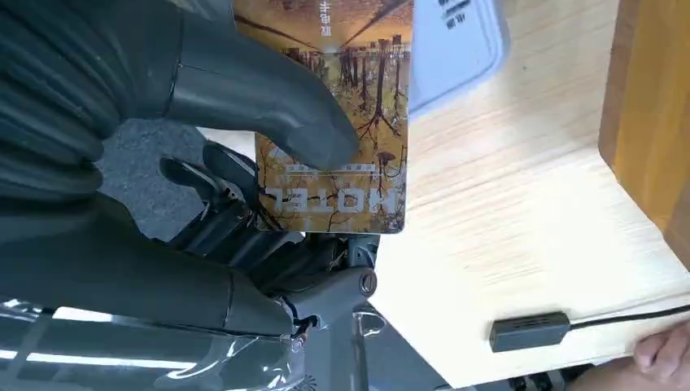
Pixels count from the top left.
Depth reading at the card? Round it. Its depth is about 12 centimetres.
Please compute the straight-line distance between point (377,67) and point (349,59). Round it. Roughly 1 centimetre.
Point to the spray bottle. I can't find the spray bottle in this picture.
